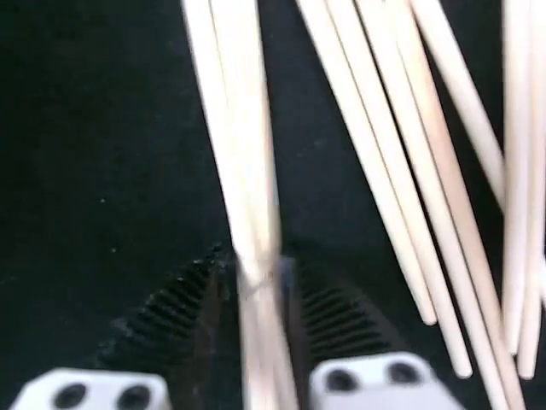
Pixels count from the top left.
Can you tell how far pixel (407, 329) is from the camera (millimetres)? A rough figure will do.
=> 134
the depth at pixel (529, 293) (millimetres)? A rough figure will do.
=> 127
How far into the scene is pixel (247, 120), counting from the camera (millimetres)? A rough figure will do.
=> 101
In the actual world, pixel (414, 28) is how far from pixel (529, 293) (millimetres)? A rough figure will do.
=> 93
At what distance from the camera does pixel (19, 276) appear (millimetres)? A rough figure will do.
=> 122
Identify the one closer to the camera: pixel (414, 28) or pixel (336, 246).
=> pixel (414, 28)
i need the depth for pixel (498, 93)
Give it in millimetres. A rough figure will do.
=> 107
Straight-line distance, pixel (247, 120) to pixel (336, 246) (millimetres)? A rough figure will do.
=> 50
